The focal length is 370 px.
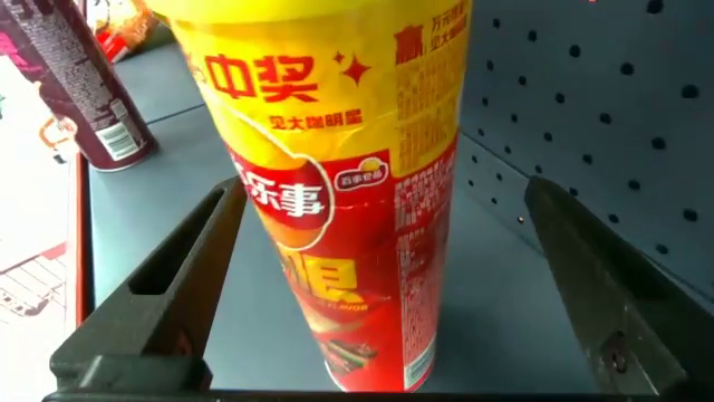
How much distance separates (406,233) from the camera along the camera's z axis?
0.10 meters

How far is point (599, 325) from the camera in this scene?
0.09 metres

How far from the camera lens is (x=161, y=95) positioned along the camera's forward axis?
0.47m

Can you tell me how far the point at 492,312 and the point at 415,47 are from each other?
198 mm

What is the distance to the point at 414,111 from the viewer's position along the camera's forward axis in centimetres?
7.5

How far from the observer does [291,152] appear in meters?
0.08

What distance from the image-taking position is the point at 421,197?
0.302ft

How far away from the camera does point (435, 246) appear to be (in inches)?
4.32

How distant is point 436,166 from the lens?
0.296 ft

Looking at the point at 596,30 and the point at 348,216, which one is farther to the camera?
the point at 596,30

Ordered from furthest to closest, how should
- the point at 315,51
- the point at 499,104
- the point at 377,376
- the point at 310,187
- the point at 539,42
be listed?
the point at 499,104
the point at 539,42
the point at 377,376
the point at 310,187
the point at 315,51

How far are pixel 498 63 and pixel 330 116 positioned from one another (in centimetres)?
17.5

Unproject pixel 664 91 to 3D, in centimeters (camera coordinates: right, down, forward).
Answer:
(11.9, -4.3, 14.4)

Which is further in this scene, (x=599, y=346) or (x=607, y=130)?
(x=607, y=130)

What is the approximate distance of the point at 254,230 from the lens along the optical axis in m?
0.29

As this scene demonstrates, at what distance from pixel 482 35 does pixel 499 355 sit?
0.18m

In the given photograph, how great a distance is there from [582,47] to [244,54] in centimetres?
16.3

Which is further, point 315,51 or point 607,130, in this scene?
point 607,130

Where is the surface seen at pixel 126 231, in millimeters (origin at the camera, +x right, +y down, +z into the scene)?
(-185, 24, 295)

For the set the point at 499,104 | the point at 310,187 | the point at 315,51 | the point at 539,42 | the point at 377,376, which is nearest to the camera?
the point at 315,51

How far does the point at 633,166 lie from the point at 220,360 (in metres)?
0.23

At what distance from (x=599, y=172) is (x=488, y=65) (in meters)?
0.09

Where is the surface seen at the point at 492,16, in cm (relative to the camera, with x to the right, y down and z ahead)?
(7.3, -10.1, 20.0)
